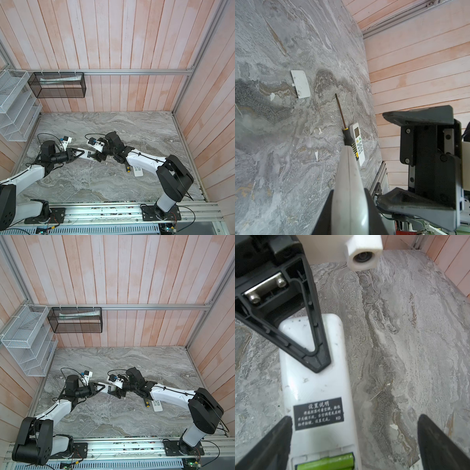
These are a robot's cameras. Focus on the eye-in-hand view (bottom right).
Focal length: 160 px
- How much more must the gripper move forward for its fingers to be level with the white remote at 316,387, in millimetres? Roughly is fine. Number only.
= 30
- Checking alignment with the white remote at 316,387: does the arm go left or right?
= left
